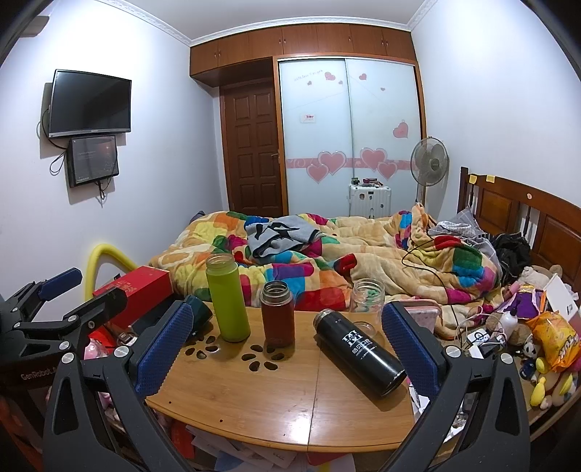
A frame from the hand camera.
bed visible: Yes.
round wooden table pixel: (x=254, y=399)
